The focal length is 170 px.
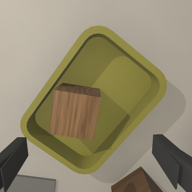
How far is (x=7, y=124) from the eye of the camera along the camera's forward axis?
210mm

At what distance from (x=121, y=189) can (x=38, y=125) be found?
132 millimetres

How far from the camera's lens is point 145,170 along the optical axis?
22.5cm

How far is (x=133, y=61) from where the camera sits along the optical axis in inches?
7.49

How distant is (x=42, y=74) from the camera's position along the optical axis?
0.643 ft

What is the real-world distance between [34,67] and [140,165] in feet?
0.599

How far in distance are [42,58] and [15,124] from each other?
0.090 metres

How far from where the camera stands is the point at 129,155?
22.0cm

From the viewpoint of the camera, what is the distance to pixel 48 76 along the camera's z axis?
0.645 ft

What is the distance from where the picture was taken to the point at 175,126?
8.31 inches

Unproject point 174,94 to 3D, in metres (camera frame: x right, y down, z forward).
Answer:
(0.092, -0.001, 0.202)

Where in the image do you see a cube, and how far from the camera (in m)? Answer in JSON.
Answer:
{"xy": [74, 111], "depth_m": 0.157}

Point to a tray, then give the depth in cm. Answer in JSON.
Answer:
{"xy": [117, 100], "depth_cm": 20.0}

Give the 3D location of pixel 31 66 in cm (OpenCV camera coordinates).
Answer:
(-7.6, -3.4, 19.4)

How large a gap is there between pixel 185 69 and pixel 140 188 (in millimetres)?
146

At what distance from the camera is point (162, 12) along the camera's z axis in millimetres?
182
